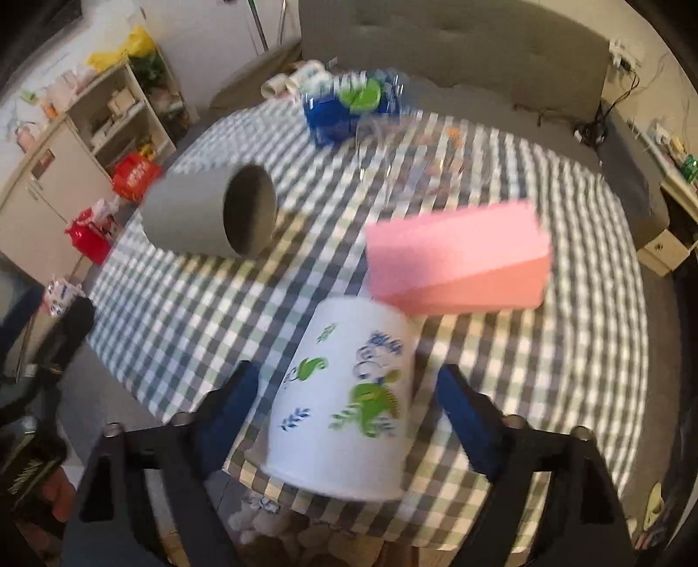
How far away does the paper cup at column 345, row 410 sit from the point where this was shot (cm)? 8.7 cm
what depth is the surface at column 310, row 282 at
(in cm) 18.0 cm
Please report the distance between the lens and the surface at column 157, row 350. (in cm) 17.1 cm
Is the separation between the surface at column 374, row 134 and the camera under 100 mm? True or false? false
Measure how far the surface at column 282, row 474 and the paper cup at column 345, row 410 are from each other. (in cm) 3.2 cm
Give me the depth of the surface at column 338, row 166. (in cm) 23.0 cm
